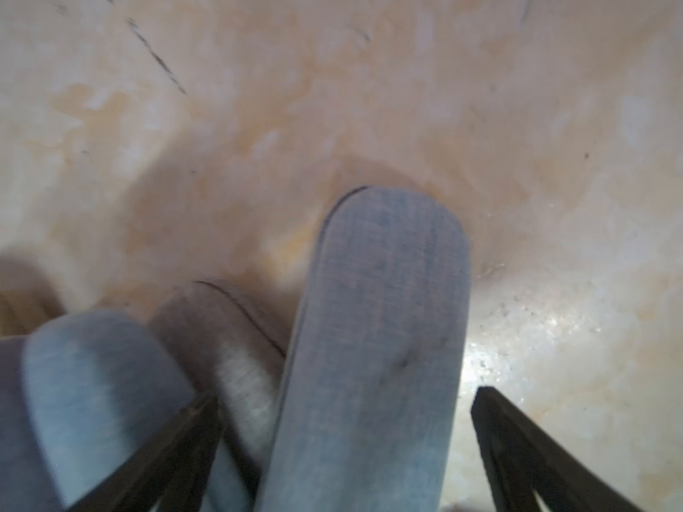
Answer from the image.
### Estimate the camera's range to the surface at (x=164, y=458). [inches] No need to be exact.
3 inches

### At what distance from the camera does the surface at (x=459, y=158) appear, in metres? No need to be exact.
0.12 metres

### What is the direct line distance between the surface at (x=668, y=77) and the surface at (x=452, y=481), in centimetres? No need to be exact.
18 centimetres

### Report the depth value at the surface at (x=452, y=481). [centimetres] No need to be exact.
15 centimetres

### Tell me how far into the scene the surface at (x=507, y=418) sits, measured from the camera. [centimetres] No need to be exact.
8 centimetres

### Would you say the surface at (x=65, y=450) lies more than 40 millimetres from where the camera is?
yes

